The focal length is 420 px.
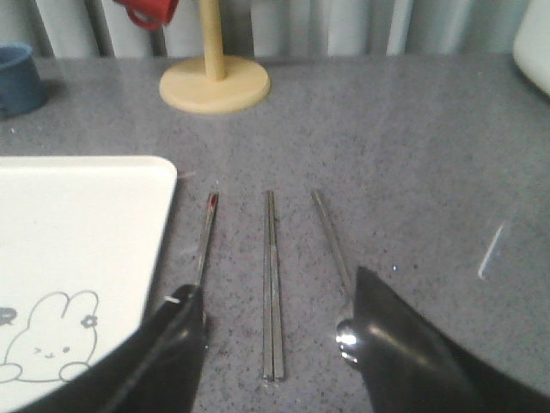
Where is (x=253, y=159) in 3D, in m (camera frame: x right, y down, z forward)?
(-0.021, -0.040, 0.452)

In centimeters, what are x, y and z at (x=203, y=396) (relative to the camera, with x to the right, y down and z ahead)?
(-4.4, 12.8, 27.3)

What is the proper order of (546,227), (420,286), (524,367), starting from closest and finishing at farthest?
1. (524,367)
2. (420,286)
3. (546,227)

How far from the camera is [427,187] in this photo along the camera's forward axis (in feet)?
1.373

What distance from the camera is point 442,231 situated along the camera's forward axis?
0.376 metres

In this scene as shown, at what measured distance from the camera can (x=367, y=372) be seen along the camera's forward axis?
102 millimetres

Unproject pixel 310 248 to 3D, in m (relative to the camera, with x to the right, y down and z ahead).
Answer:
(0.033, 0.044, 0.362)

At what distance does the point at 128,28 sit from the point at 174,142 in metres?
0.265

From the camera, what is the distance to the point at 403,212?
39.3 centimetres

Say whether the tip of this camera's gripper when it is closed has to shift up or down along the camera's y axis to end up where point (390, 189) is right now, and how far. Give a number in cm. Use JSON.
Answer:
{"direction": "up", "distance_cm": 3.9}

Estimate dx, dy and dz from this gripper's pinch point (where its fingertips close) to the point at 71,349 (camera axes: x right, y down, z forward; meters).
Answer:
(-0.141, 0.073, 0.177)

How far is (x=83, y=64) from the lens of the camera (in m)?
0.618

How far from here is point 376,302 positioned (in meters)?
0.097

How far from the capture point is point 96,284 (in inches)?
13.15

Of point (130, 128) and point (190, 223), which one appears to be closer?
point (190, 223)

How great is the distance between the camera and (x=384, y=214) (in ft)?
1.282

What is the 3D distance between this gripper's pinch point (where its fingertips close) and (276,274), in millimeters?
227

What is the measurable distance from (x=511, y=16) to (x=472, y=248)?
0.441 metres

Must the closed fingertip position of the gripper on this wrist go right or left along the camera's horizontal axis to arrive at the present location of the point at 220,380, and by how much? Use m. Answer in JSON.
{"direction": "left", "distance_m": 0.037}

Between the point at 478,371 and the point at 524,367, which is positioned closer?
the point at 478,371

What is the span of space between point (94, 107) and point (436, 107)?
424 mm

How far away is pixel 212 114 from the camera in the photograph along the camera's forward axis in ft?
1.700

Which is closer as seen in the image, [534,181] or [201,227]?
[201,227]

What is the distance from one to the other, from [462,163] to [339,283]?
0.210 m

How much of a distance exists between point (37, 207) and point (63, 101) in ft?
0.658

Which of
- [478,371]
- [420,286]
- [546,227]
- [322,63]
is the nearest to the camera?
[478,371]

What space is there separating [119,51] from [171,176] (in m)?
0.327
